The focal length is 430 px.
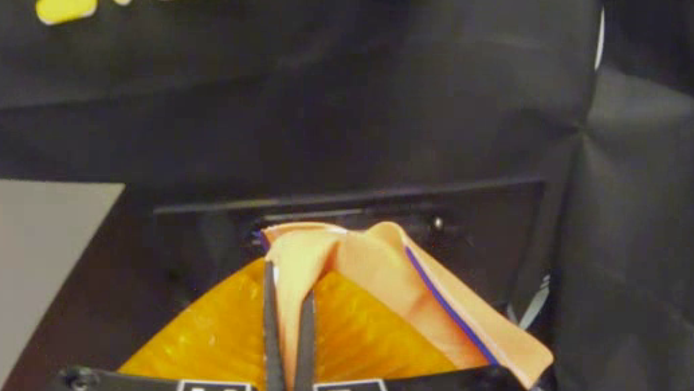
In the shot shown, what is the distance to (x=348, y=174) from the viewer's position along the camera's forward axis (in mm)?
838

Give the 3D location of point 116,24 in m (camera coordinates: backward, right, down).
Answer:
(-0.551, -0.359, -0.288)

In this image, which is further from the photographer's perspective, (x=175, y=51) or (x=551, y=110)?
(x=551, y=110)

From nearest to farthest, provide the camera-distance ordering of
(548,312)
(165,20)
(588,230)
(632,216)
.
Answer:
(165,20) < (632,216) < (588,230) < (548,312)

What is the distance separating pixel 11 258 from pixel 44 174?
21.29 inches

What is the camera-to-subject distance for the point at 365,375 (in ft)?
0.302

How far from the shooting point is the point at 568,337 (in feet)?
2.763

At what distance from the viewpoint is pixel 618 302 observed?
0.699 m

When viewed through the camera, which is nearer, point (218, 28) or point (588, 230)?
point (218, 28)

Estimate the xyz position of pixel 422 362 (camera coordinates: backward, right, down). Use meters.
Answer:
(-0.096, 0.019, 0.047)

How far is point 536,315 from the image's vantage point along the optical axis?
953 mm

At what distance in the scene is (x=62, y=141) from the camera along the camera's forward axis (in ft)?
2.247

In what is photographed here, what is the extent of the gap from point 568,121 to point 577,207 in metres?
0.202

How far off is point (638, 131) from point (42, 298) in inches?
32.31

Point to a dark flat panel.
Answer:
[482,221]

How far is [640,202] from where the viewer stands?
0.626m

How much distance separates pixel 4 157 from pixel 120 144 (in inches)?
11.49

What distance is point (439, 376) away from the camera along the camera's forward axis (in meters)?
0.081
